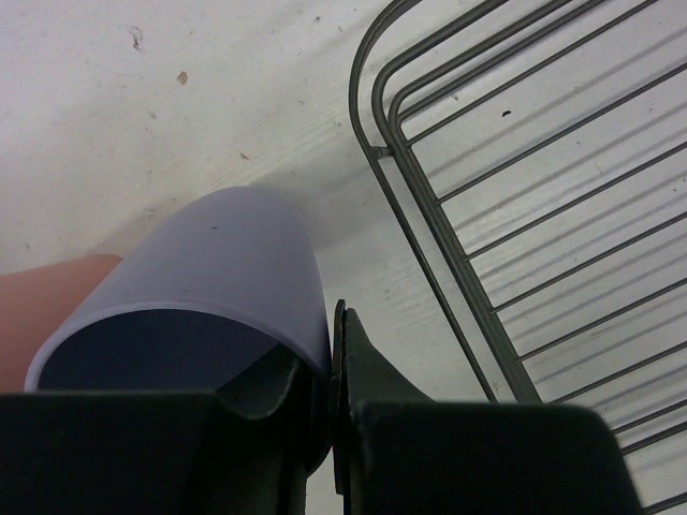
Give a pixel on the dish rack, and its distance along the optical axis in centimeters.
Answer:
(430,199), 21.1 centimeters

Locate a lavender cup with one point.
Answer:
(225,268)

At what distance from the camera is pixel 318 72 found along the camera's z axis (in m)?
0.198

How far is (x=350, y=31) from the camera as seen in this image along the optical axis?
193mm

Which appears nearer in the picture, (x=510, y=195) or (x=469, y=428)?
(x=469, y=428)

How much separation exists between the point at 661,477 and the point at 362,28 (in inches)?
12.07

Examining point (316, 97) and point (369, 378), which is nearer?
point (369, 378)

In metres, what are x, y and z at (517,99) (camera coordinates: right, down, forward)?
(0.080, -0.077, 0.197)

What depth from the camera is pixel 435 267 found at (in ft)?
0.725

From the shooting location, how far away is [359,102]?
0.201 metres

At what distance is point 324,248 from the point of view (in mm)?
220

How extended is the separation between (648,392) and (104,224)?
316 mm

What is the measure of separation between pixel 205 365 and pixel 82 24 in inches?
6.83

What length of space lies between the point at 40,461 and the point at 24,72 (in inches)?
9.54

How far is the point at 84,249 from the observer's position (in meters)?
0.226

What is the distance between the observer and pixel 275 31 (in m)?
0.194

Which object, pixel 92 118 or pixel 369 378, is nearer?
pixel 369 378

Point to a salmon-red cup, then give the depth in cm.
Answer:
(48,310), 15.5 cm

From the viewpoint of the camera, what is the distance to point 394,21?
0.191m

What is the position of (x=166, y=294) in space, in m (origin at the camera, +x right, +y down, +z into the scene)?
(-0.042, 0.008, 0.096)
